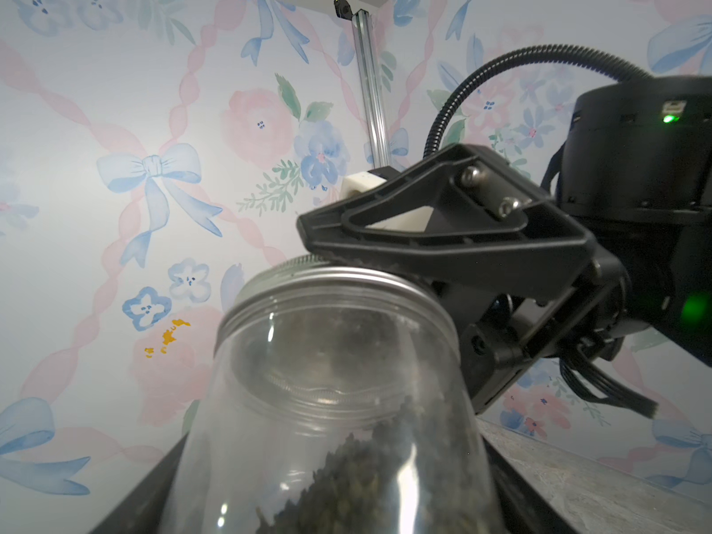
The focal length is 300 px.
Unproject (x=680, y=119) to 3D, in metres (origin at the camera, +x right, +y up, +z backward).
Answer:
(0.127, 0.054, -0.125)

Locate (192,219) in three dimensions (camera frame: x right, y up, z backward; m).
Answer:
(-0.278, 0.075, -0.493)

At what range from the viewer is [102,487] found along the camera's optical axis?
0.405 meters

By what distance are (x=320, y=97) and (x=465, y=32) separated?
0.308 meters

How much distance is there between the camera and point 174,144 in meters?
0.474

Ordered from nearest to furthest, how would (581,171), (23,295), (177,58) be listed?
(581,171)
(23,295)
(177,58)

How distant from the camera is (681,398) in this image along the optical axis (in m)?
0.517

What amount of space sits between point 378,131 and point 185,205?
484 millimetres

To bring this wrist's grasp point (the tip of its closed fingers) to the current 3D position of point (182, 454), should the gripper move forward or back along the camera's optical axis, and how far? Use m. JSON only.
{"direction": "back", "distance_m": 0.023}

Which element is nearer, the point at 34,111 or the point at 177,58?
the point at 34,111

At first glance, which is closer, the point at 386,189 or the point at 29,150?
the point at 386,189

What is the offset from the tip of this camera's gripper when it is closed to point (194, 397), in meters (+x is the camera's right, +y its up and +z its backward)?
(-0.274, -0.157, -0.401)

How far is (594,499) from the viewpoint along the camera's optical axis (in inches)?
20.49

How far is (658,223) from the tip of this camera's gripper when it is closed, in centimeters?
15.7

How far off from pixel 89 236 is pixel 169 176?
0.457ft

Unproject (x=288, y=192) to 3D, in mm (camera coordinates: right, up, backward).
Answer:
(-142, 143, -617)

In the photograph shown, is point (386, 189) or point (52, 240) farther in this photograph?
point (52, 240)

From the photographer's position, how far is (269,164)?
587mm

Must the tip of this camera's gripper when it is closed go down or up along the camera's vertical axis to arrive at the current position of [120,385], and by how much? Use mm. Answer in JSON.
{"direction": "down", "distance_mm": 113}

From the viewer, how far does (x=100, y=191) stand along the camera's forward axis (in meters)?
0.409

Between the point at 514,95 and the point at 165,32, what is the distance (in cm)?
60.4

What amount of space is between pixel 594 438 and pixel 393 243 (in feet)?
2.591

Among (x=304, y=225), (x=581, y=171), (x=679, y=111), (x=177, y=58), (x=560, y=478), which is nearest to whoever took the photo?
(x=304, y=225)

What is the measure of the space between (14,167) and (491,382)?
55.4 centimetres

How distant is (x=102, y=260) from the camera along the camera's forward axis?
0.410m

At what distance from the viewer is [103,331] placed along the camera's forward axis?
410 millimetres

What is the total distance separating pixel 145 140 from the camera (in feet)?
1.465
